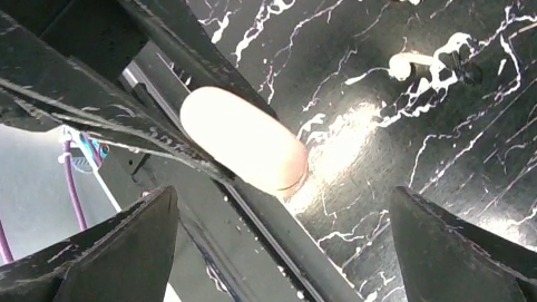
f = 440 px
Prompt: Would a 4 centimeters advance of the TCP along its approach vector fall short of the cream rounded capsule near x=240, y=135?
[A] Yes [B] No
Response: [B] No

